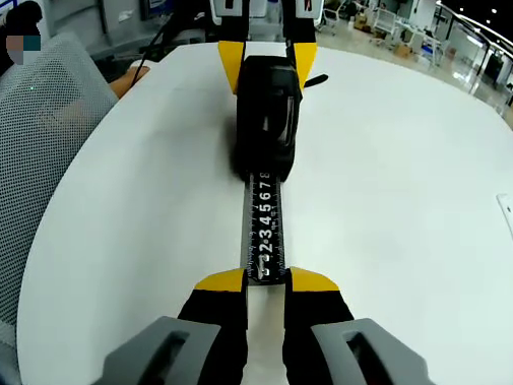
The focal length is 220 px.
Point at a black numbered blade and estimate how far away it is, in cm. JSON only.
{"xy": [266, 259], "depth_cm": 12.4}
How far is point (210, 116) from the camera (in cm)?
24.1
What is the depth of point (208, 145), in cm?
20.7
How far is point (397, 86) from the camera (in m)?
0.36
